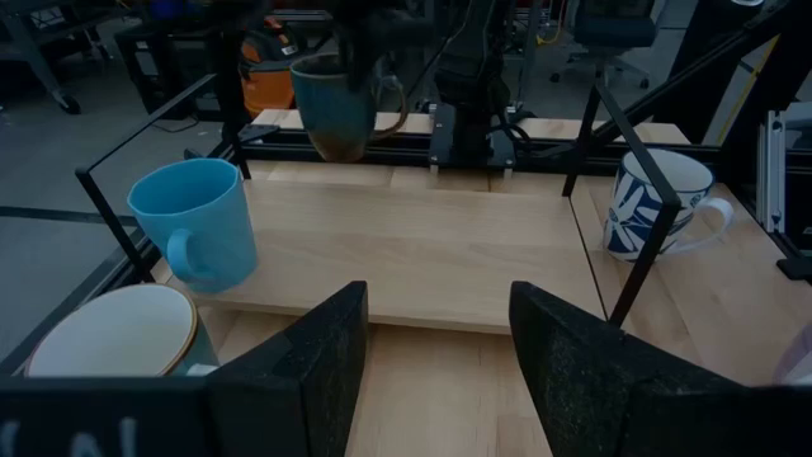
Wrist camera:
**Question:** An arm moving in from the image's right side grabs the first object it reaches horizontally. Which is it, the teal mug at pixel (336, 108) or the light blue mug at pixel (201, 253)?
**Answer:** the teal mug

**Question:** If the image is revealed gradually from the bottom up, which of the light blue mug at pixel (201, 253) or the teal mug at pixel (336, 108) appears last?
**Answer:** the teal mug

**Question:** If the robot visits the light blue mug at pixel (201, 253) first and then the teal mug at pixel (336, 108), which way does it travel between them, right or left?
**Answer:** right

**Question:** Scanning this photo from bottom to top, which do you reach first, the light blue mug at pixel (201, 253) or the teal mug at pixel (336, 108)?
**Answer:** the light blue mug

